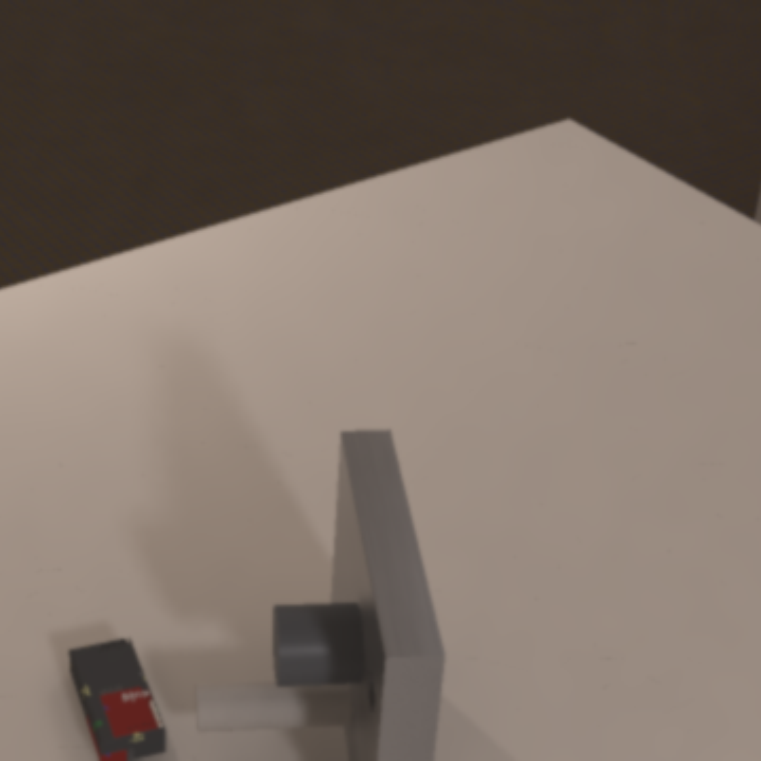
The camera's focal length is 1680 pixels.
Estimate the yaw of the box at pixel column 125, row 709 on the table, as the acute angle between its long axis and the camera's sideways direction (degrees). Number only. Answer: 68
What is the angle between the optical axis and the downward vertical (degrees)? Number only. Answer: 56
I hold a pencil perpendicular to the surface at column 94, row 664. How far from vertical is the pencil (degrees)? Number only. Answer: 0
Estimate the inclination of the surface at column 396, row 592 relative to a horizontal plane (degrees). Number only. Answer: 0
